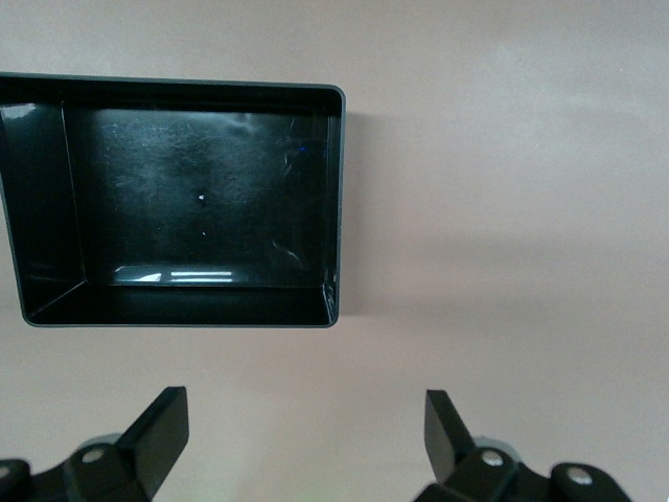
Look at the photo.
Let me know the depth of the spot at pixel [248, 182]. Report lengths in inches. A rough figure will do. 19 inches.
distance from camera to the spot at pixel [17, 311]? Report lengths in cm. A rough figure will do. 52 centimeters.
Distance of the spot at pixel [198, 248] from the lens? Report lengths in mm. 504 millimeters.
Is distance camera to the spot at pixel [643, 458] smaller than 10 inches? No.
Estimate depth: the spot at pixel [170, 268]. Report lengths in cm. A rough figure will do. 51 centimeters.
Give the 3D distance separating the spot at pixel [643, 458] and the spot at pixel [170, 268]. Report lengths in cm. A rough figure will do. 77 centimeters.
